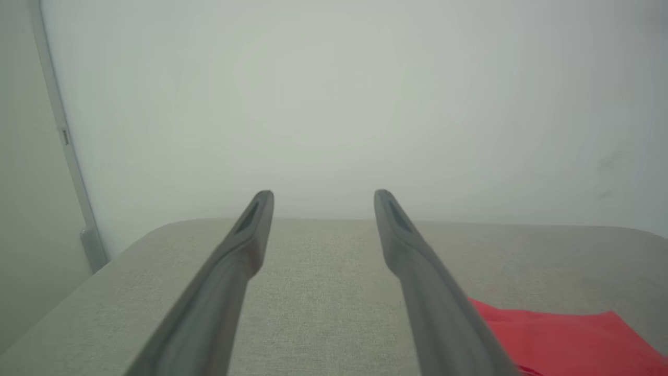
Question: What distance separates point <341, 38> from the camera?
[1] 6.6 in
[2] 12.2 in
[3] 22.6 in
Answer: [3] 22.6 in

Question: Estimate the true distance between point <341, 38> and point <165, 15>.
[1] 47.2 in
[2] 27.1 in
[3] 8.9 in
[4] 15.5 in
Answer: [4] 15.5 in

Question: Camera distance of point <341, 262>?
[1] 15.0 in
[2] 23.7 in
[3] 37.6 in
[4] 9.5 in
Answer: [1] 15.0 in

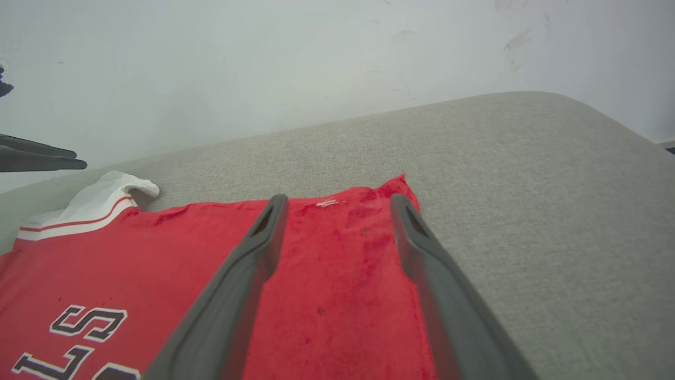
Question: What distance separates point <625, 176> from the camera?
[1] 4.8 in
[2] 8.2 in
[3] 13.8 in
Answer: [2] 8.2 in

Question: Estimate the true distance between point <549, 43> and point <411, 31>.
[1] 6.3 in
[2] 10.5 in
[3] 17.5 in
Answer: [2] 10.5 in

Question: Camera distance of point <120, 81>?
[1] 142.8 in
[2] 19.4 in
[3] 37.7 in
[4] 73.4 in
Answer: [2] 19.4 in

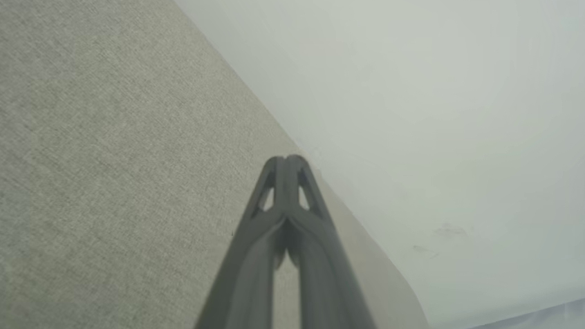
Question: What distance separates point <247, 56> from the camera?
[1] 23.5 in
[2] 44.5 in
Answer: [1] 23.5 in

Question: Estimate the true distance between point <127, 207> and point <414, 233>.
[1] 6.9 in
[2] 14.6 in
[3] 31.1 in
[4] 66.2 in
Answer: [3] 31.1 in

Question: Camera distance of point <203, 45>?
[1] 46.1 in
[2] 8.6 in
[3] 26.3 in
[4] 15.1 in
Answer: [4] 15.1 in

